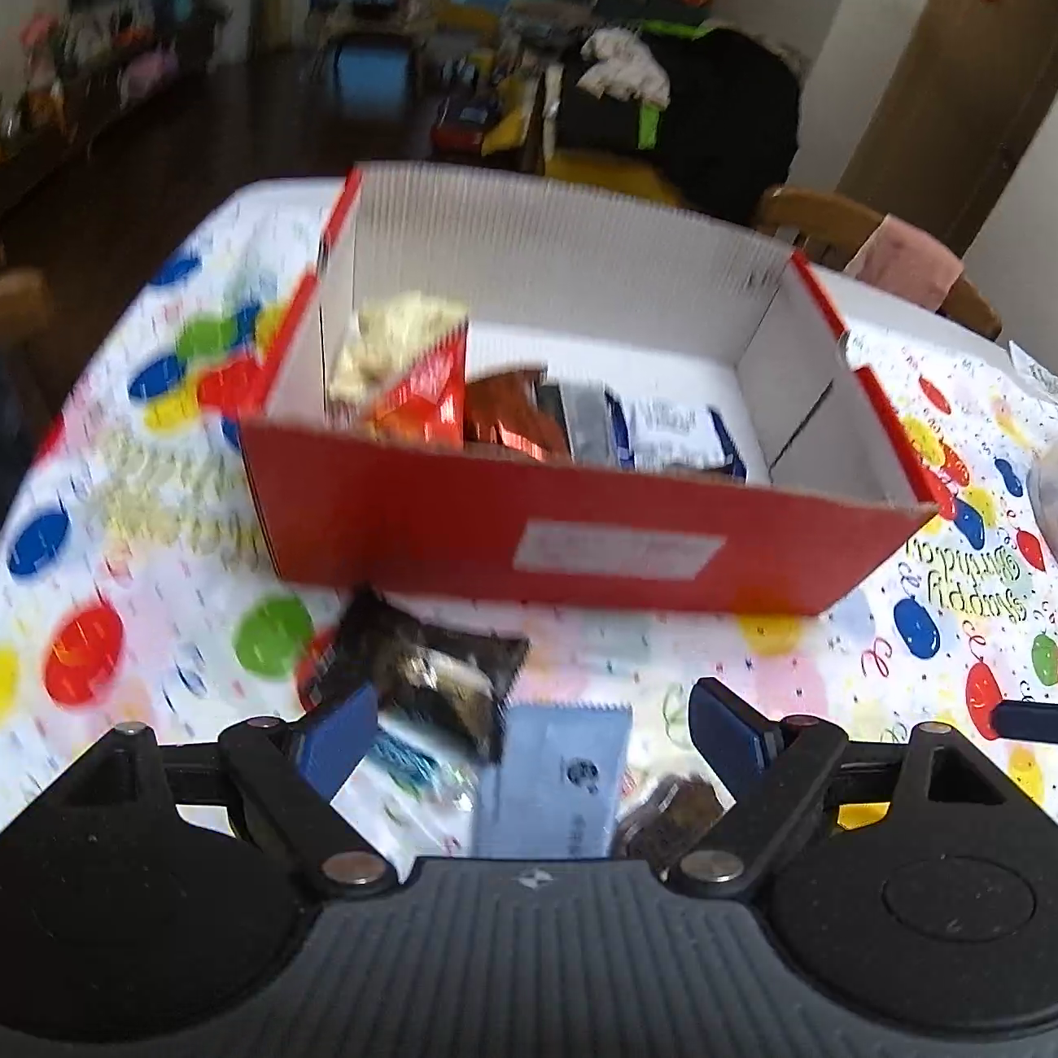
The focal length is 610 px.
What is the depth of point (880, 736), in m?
0.280
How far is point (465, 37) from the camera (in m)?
3.150
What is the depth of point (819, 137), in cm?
165.4
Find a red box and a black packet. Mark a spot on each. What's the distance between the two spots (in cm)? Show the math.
Red box: pixel (632, 295), depth ≈ 37.4 cm
Black packet: pixel (448, 677), depth ≈ 23.2 cm
Gap across the image ≈ 23.6 cm
Depth gap = 37.4 - 23.2 = 14.2 cm
Total distance = √(gap across the image² + depth gap²) = √(23.6² + 14.2²) = 27.5 cm
